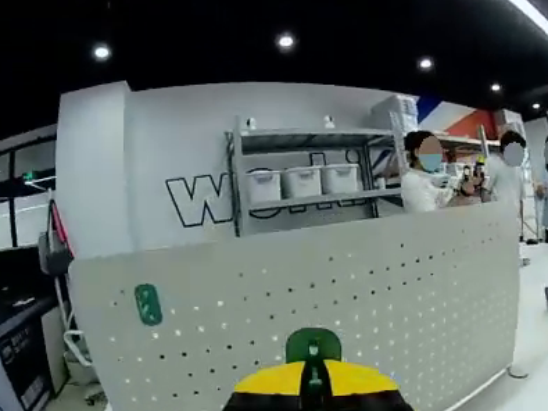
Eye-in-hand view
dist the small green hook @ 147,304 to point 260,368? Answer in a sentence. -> In the real scene, the small green hook @ 147,304 and point 260,368 are separated by 5.6 inches, point to point.
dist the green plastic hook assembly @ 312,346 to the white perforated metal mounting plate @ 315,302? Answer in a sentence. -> In the real scene, the green plastic hook assembly @ 312,346 and the white perforated metal mounting plate @ 315,302 are separated by 8.1 inches, point to point.
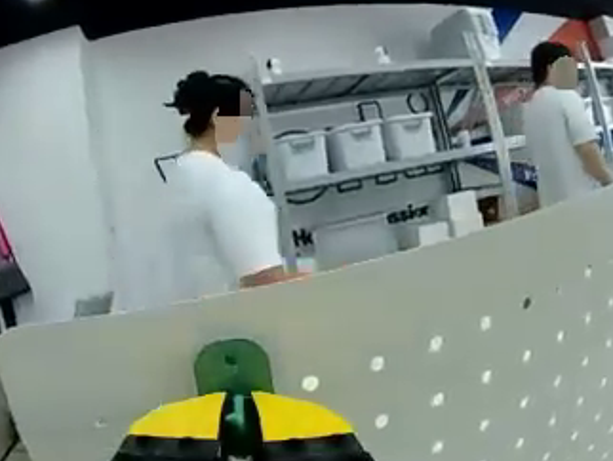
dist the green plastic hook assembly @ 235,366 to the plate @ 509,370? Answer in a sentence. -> In the real scene, the green plastic hook assembly @ 235,366 and the plate @ 509,370 are separated by 5.0 inches, point to point.
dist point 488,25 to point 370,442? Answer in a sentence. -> In the real scene, point 488,25 and point 370,442 are separated by 122.7 inches, point to point.
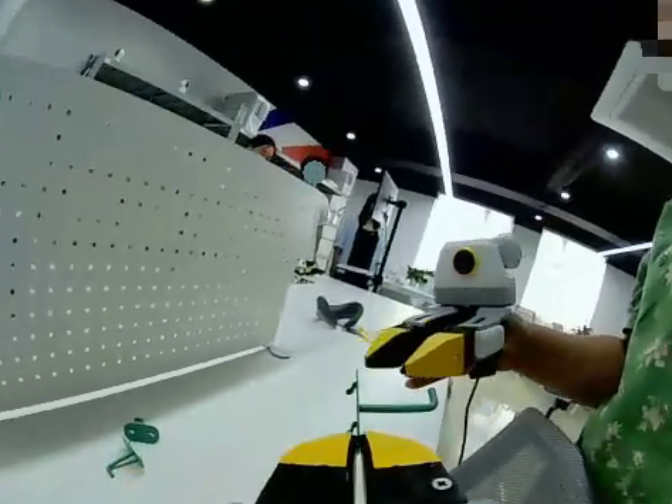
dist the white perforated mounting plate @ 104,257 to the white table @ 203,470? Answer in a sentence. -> In the real scene, the white perforated mounting plate @ 104,257 and the white table @ 203,470 are separated by 10.4 inches, point to point.
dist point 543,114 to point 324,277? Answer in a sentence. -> In the real scene, point 543,114 and point 324,277 are separated by 110.5 inches, point to point.
